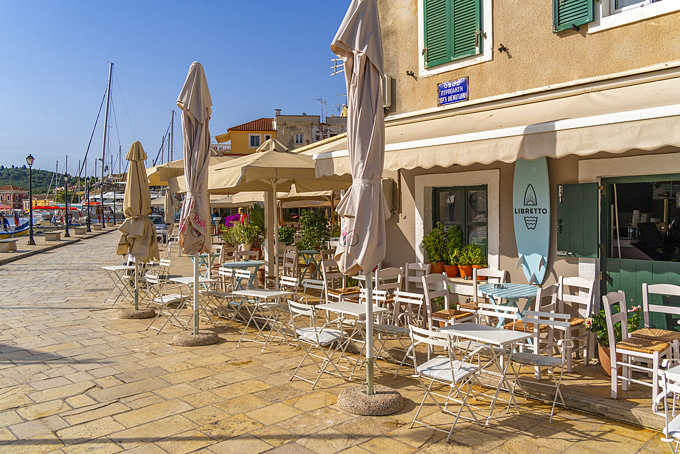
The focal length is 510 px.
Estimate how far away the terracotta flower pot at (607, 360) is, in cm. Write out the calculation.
Edges: (609, 347), (609, 375)
True size ≈ 27.8 cm
Size in the image = 375 - 347 = 28 px
Depth = focal length · true size / size in the image = 510 · 27.8 / 28 = 506.4 cm
